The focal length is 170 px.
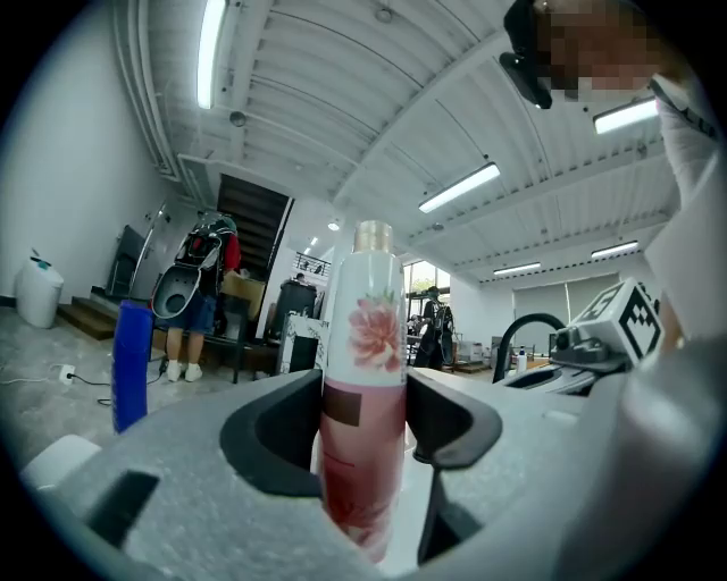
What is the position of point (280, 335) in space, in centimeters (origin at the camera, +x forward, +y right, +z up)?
(231.8, -122.4, -70.9)

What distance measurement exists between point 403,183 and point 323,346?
100.70 inches

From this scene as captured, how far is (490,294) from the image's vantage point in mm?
5066

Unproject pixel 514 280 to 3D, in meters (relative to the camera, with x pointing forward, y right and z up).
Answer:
(4.531, 4.861, 0.199)

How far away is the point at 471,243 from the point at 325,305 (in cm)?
345.1

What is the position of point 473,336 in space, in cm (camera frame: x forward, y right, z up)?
(513.5, 369.6, -168.1)

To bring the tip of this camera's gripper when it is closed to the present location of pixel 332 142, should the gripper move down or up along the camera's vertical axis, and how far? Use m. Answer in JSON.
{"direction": "up", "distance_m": 1.936}

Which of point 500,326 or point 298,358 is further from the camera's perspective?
point 500,326

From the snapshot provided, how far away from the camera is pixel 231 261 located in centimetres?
128.1

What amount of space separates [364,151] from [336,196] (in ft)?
2.809

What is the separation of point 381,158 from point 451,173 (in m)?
0.997

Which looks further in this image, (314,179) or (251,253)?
(251,253)

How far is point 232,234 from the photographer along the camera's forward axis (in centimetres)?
128.7

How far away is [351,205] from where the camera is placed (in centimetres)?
296.6

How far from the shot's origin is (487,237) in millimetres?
3159

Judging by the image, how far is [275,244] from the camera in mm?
3370

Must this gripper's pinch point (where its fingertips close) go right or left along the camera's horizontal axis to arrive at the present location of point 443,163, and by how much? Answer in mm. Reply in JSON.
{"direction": "right", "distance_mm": 1050}

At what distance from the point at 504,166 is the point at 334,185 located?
254.9 cm

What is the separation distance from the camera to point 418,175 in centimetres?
215.5

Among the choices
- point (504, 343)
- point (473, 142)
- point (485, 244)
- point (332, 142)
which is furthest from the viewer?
point (485, 244)

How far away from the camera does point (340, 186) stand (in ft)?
8.322

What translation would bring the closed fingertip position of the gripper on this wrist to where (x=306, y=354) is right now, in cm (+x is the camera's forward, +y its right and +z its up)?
(166.7, -64.6, -69.8)

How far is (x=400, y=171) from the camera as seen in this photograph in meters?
2.160

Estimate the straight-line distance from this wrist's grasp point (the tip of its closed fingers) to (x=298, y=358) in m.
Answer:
1.909

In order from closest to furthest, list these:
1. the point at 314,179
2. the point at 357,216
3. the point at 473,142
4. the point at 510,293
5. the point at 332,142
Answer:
the point at 473,142, the point at 332,142, the point at 314,179, the point at 357,216, the point at 510,293

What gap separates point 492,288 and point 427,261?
298.4cm

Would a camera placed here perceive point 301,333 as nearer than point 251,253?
Yes
